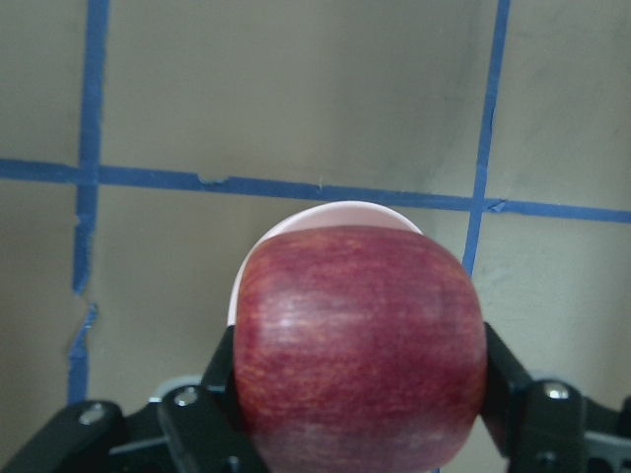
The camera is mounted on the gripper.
Operator: Is the camera closer to the spot at pixel <335, 145> than to the spot at pixel <580, 51>? True or false?
Robot: true
Operator: Looking at this photo, what's the depth of the spot at pixel <440, 353>, in mm? Use a full sentence.
Robot: Seen from the camera, the spot at pixel <440, 353> lies at a depth of 119 millimetres.
Operator: At what distance from the camera does the spot at pixel <52, 438> appear, in mm? Use a full sentence.
Robot: In camera coordinates, the spot at pixel <52, 438> has a depth of 92 millimetres.
Operator: Can you measure the spot at pixel <440, 353> to the spot at pixel <284, 146>, in mm? Reply in plain English.
Robot: Straight-line distance, the spot at pixel <440, 353> to the spot at pixel <284, 146>: 178 millimetres.
Operator: What depth would a depth sensor at the camera report for the spot at pixel <385, 245>, in mm? Use a full sentence.
Robot: From the viewpoint of this photo, the spot at pixel <385, 245> is 136 millimetres away.
Operator: Of the two, the spot at pixel <284, 146> and the spot at pixel <616, 305>, which is closest to the camera? Use a full sentence.
Robot: Of the spot at pixel <284, 146> and the spot at pixel <616, 305>, the one in front from the camera's view is the spot at pixel <284, 146>.
Operator: Compute the norm of the vector from the spot at pixel <616, 305> to the spot at pixel <580, 51>. In mm, please. Use a full sentence.
Robot: As the crow flies, the spot at pixel <616, 305> to the spot at pixel <580, 51> is 210 millimetres.
Operator: What's the straight distance from the spot at pixel <52, 438> over to the spot at pixel <335, 145>, in mm? Use a full sentence.
Robot: Between the spot at pixel <52, 438> and the spot at pixel <335, 145>, the distance is 218 millimetres.
